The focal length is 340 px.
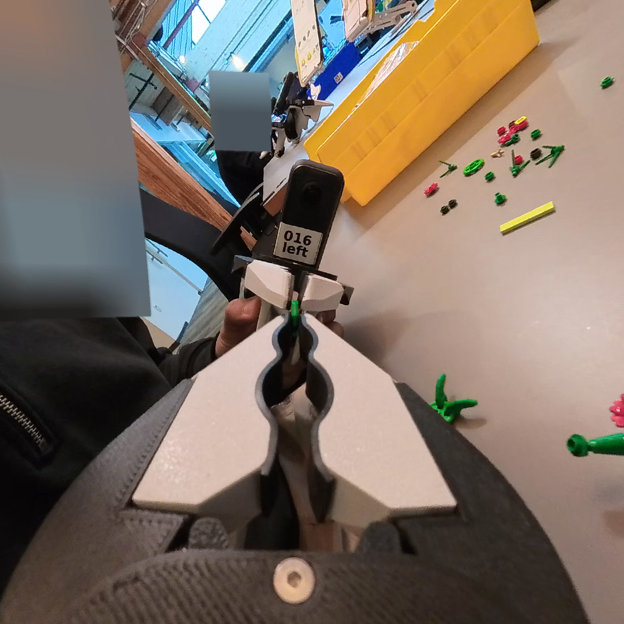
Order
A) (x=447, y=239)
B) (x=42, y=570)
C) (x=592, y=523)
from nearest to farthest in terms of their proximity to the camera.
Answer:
(x=42, y=570)
(x=592, y=523)
(x=447, y=239)

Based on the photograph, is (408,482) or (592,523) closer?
(408,482)

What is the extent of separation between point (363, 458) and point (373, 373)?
0.031 metres

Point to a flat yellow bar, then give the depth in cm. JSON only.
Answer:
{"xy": [526, 217], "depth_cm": 24.7}

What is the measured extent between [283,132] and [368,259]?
119.1 cm

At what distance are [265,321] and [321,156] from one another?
328mm

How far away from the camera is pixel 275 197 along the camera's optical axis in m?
0.792

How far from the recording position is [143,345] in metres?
0.374

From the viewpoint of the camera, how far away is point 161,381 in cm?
29.1

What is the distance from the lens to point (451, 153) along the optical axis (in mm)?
421

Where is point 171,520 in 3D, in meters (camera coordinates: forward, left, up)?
(0.057, 0.026, -0.038)

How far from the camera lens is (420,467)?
69 mm

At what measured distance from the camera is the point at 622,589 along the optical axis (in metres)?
0.101

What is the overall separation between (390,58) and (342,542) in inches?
25.83

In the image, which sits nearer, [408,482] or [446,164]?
[408,482]

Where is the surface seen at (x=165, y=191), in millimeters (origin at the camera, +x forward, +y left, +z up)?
(1841, 783, 622)

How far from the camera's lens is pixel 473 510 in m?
0.061

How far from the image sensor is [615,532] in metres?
0.112

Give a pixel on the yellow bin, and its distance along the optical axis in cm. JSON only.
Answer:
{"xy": [439, 73], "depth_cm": 44.5}
